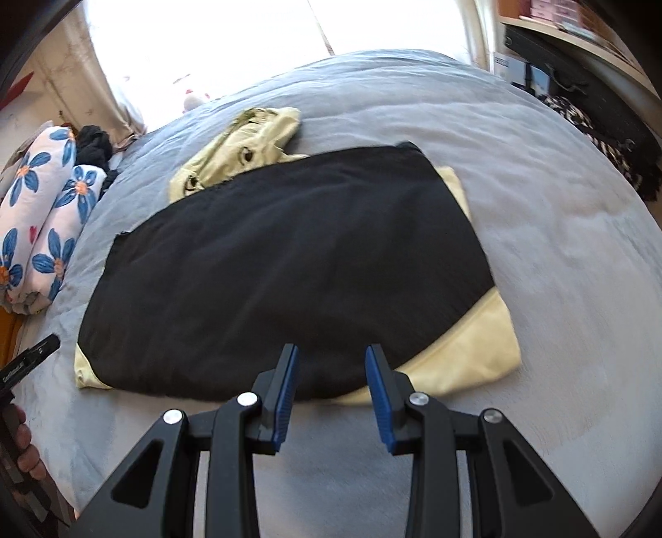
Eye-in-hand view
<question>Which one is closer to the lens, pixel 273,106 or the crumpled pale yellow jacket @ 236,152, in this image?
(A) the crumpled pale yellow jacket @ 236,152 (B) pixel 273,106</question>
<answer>A</answer>
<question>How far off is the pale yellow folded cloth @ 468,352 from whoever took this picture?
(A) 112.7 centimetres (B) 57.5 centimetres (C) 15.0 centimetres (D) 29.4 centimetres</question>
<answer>C</answer>
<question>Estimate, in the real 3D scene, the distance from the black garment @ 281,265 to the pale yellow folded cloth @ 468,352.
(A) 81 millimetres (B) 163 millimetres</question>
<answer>B</answer>
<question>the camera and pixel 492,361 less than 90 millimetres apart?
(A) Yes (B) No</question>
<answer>B</answer>
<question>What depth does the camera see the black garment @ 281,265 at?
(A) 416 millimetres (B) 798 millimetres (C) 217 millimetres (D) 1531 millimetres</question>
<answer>C</answer>
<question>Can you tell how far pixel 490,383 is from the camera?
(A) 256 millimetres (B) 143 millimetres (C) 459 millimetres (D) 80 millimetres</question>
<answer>B</answer>
